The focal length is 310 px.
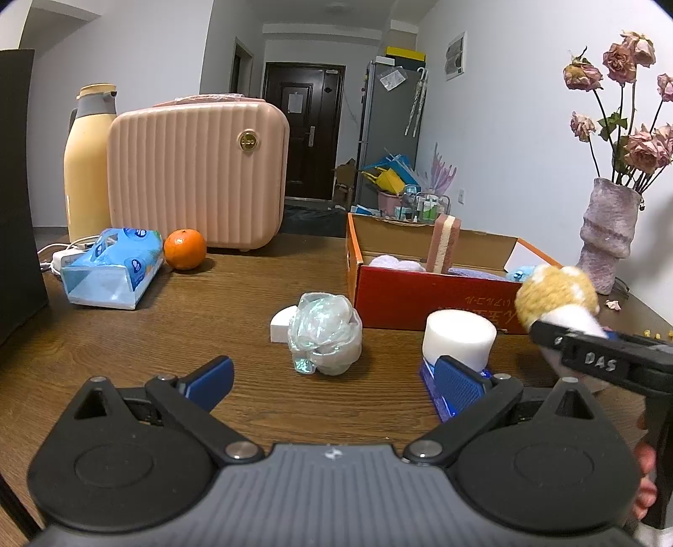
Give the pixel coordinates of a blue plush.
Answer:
(520, 274)

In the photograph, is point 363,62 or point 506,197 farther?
point 363,62

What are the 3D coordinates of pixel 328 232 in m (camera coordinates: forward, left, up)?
(1.273, 0.026, 0.198)

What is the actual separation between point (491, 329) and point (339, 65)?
4.99 metres

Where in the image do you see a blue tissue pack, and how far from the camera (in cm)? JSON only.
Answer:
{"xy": [114, 265], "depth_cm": 28.7}

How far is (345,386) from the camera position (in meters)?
0.25

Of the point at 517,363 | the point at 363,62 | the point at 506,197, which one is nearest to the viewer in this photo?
the point at 517,363

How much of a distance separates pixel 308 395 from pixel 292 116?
4911 millimetres

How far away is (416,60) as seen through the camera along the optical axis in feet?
8.31

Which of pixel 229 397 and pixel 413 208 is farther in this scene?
pixel 413 208

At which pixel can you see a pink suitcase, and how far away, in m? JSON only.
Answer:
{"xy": [198, 173], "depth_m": 0.427}

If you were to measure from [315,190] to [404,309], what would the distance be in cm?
479.8

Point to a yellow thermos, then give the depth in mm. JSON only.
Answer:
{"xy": [86, 160], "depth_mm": 407}

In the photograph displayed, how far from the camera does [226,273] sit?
1.414ft

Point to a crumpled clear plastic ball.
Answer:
[326, 333]

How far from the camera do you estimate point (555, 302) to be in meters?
0.21

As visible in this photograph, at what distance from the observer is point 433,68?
7.686ft

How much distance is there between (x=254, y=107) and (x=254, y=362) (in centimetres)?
34.8

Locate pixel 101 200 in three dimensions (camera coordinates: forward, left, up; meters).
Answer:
(0.456, 0.438, 0.151)

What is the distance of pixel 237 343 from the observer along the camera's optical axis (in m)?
0.29

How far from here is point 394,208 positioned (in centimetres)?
259.2

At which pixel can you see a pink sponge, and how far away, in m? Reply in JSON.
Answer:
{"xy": [444, 242], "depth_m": 0.406}

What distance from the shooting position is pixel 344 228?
1.27 m
